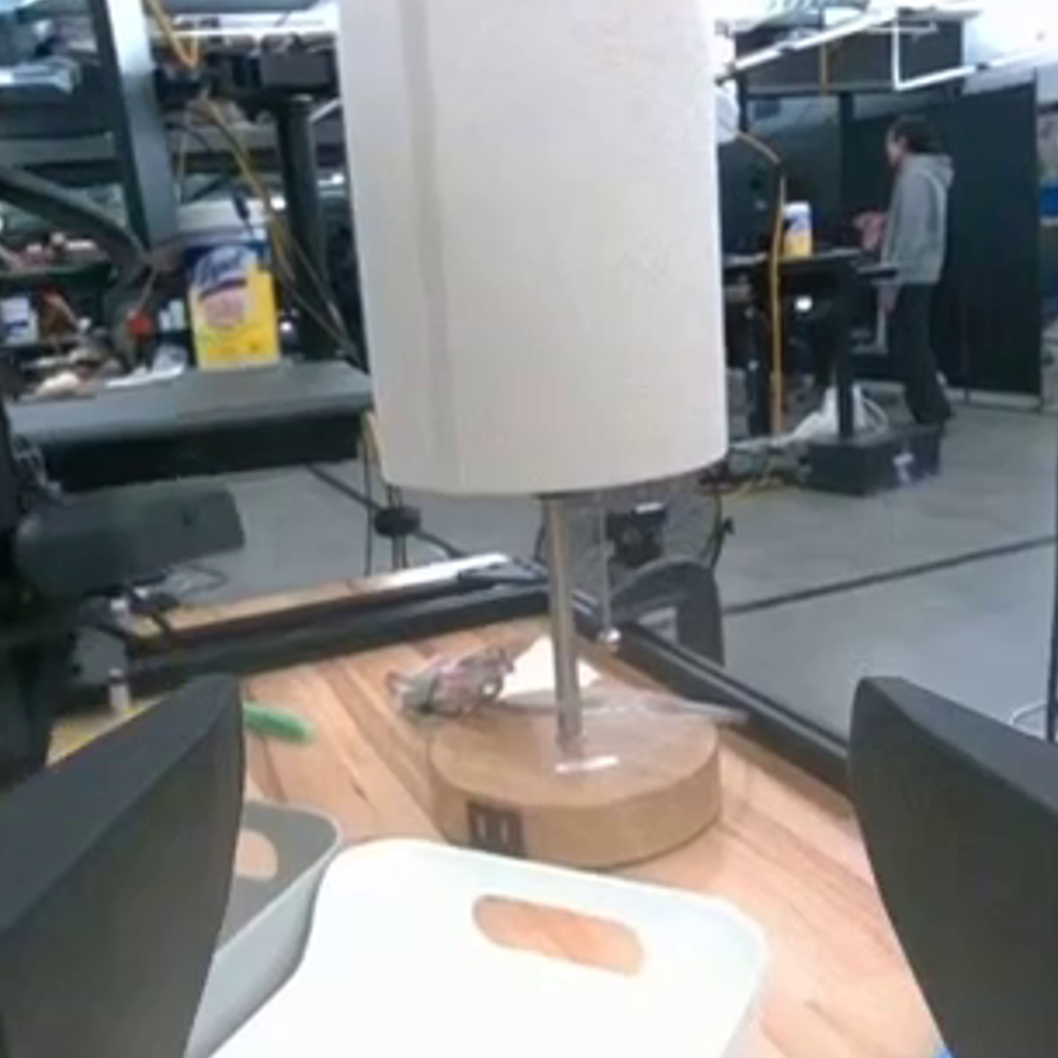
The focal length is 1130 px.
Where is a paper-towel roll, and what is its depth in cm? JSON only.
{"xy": [522, 39], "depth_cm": 39.0}
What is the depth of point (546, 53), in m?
0.39
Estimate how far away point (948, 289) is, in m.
4.78
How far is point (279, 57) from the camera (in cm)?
127.5
